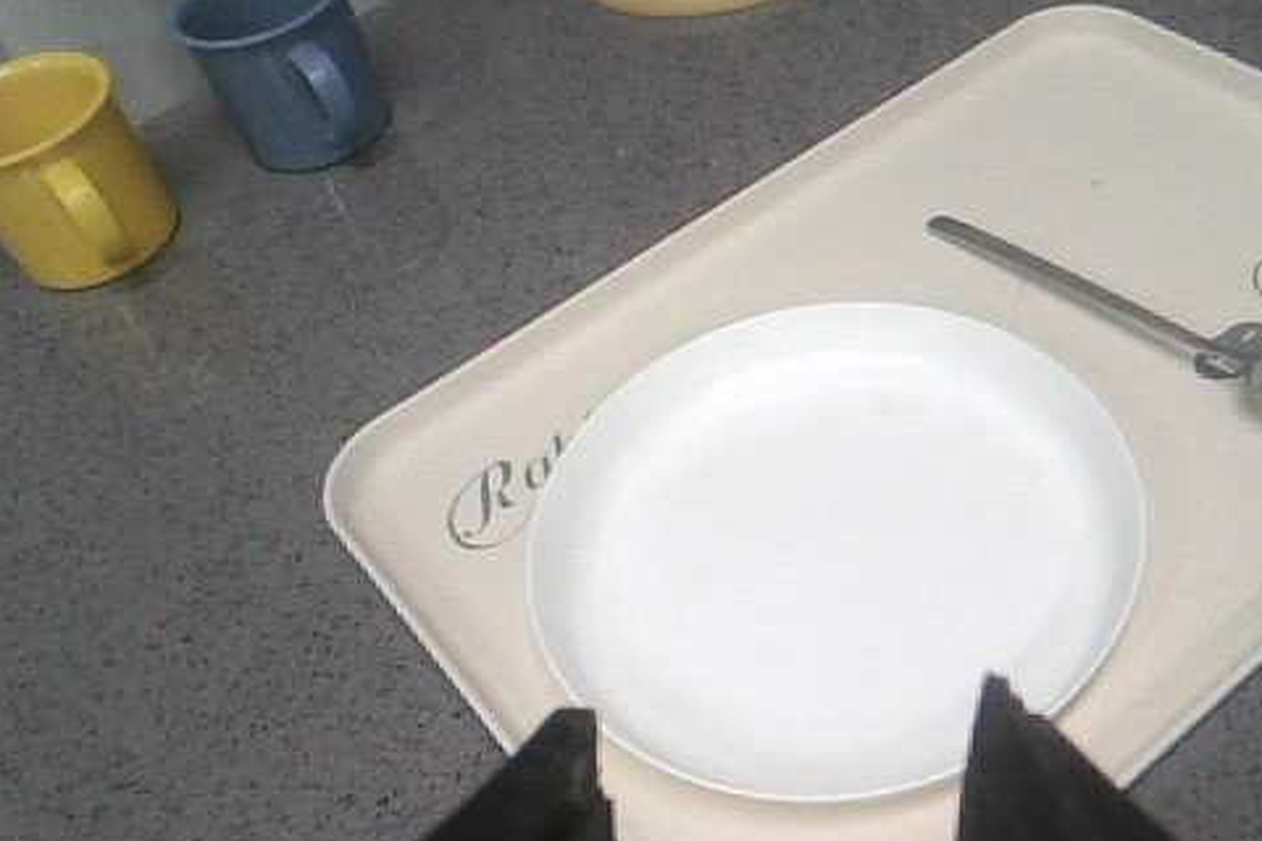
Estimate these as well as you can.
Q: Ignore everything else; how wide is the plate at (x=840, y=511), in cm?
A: 18.2 centimetres or so.
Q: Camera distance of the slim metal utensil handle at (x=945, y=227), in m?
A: I'd say 0.486 metres.
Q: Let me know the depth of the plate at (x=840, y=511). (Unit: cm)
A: I'd estimate 40.6 centimetres.
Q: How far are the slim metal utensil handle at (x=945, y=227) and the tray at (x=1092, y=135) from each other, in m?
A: I get 0.076 metres.
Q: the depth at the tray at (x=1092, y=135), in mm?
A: Somewhere near 509 millimetres.
